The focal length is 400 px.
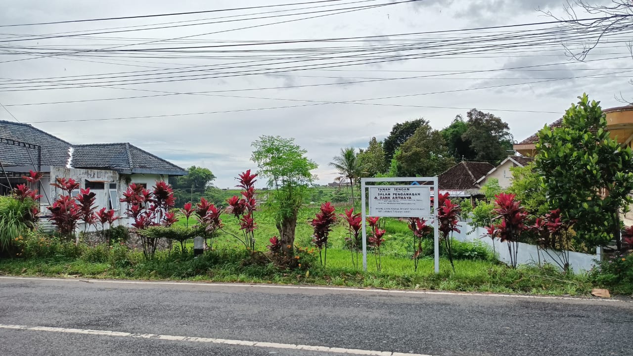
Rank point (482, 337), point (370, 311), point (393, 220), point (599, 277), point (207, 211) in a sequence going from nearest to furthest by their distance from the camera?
point (482, 337)
point (370, 311)
point (599, 277)
point (207, 211)
point (393, 220)

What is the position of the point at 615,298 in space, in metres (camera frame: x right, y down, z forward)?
(4.26, 1.72, 5.74)

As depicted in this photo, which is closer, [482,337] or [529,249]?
[482,337]

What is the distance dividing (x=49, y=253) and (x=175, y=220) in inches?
112

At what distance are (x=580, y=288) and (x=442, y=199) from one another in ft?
8.38

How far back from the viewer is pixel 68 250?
9016mm

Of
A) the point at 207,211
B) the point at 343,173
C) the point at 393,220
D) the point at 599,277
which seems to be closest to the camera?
the point at 599,277

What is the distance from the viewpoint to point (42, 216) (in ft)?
34.6

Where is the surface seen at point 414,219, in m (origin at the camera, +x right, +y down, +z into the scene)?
(1.87, 0.80, 7.73)

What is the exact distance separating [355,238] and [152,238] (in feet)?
13.7

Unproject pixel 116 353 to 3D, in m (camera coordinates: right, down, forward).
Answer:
(-1.96, 1.72, 3.96)

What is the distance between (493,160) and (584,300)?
1790 inches

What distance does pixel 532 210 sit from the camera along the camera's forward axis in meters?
8.66

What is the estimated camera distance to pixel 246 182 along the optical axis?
27.6ft

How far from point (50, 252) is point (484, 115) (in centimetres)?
4660

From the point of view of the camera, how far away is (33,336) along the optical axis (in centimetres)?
445

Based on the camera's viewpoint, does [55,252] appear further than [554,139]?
Yes

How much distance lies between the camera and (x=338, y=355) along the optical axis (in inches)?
151

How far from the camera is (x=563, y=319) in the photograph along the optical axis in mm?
4789

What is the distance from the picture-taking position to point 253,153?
26.4ft

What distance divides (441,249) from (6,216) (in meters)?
11.6

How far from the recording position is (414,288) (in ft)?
21.2

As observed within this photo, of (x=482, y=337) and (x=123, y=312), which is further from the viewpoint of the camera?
(x=123, y=312)
